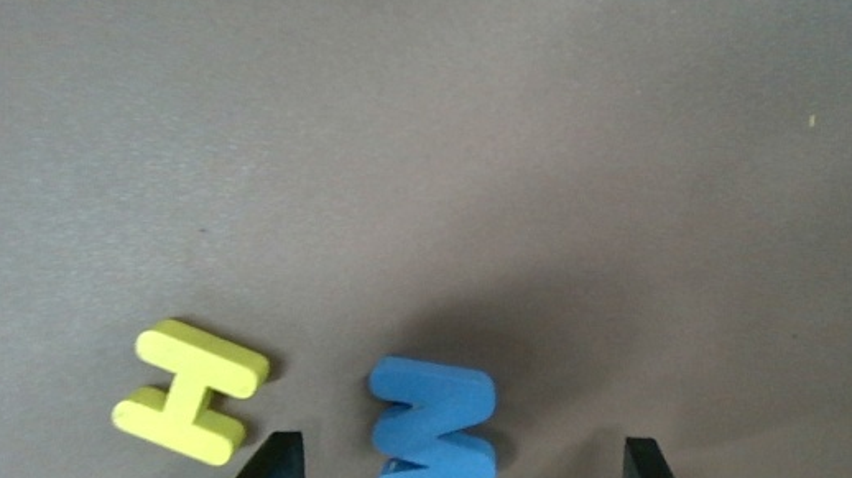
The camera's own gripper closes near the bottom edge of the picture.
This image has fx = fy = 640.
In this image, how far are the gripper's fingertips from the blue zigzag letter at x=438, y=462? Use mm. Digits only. 7
